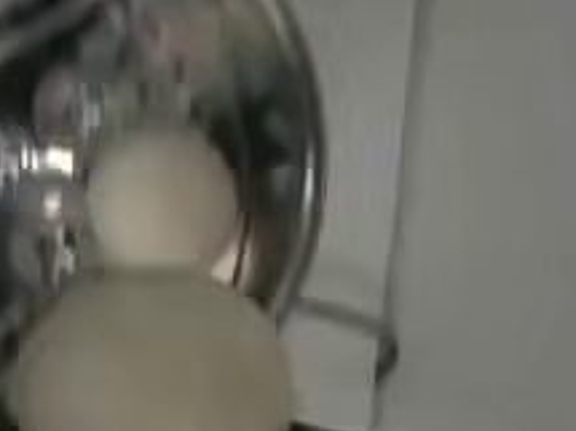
How much distance lies between pixel (17, 30) and pixel (36, 172), point to point, in cm? Format: JSON
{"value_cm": 7.5}

depth from camera for pixel (17, 30)
Report lengths in cm. Format: JSON
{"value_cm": 43.4}

What's the 3D distance pixel (475, 207) to pixel (384, 218), in cm? Format: JSON
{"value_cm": 7.7}

distance camera pixel (346, 92)
Report lengths in cm. Format: JSON
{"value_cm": 70.9}

I need the actual distance from pixel (346, 92) to pixel (558, 298), not the on-screen one. Report lengths in cm. Format: JSON
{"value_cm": 23.7}

